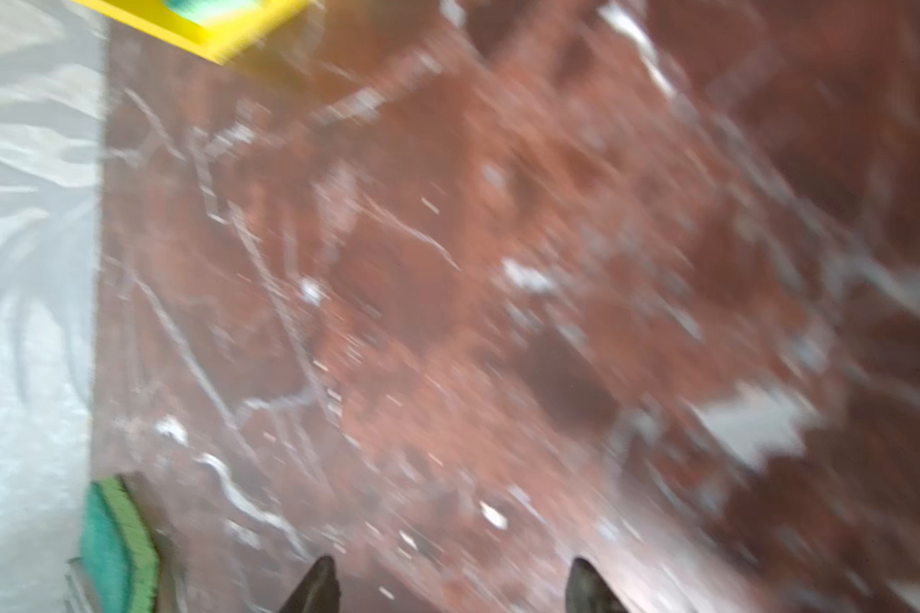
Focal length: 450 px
Input: how much do we shift the wrist sideways to center the fingers on the green-topped sponge at 120,557
Round it.
Output: left: 0.24 m
Input: How far is the green-topped sponge at 120,557 from where the picture was taken? Round it.
Output: about 0.33 m
